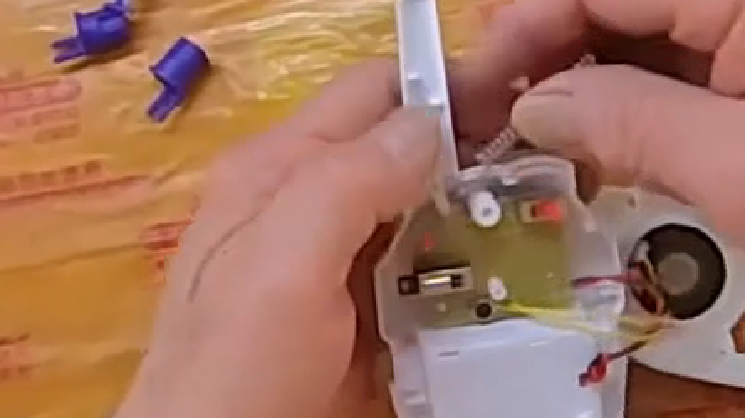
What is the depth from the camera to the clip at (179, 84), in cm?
36.2
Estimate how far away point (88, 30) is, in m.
0.361
